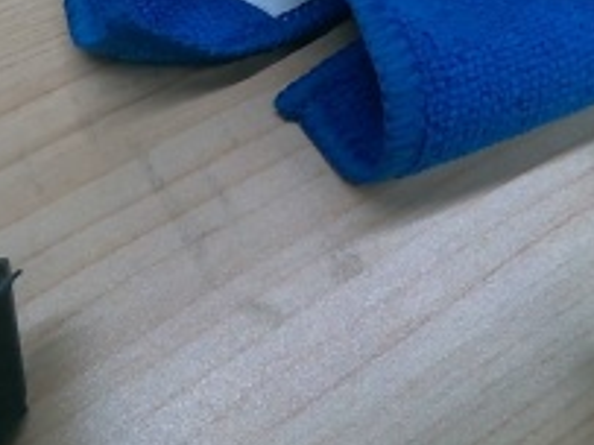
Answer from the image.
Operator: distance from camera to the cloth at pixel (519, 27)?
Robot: 0.112 m, roughly.
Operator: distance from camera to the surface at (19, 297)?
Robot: 0.102 m, roughly.
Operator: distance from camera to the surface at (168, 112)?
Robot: 0.121 m, roughly.
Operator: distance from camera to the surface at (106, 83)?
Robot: 0.124 m, roughly.
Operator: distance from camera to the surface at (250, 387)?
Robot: 0.097 m, roughly.
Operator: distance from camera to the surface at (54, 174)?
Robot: 0.114 m, roughly.
